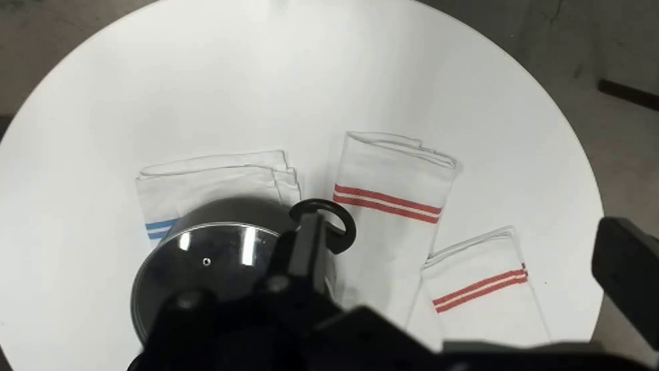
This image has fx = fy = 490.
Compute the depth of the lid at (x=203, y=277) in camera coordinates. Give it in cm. 60.6 centimeters.
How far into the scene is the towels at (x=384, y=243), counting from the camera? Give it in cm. 69.6 centimeters.
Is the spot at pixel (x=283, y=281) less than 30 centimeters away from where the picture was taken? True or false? True.
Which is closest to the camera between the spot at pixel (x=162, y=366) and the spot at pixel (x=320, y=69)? The spot at pixel (x=162, y=366).
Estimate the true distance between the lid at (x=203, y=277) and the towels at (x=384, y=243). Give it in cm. 24.8 centimeters.
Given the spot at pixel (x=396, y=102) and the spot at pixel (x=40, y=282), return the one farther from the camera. The spot at pixel (x=40, y=282).
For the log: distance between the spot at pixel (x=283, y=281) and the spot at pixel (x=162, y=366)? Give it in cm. 3.3 centimeters.
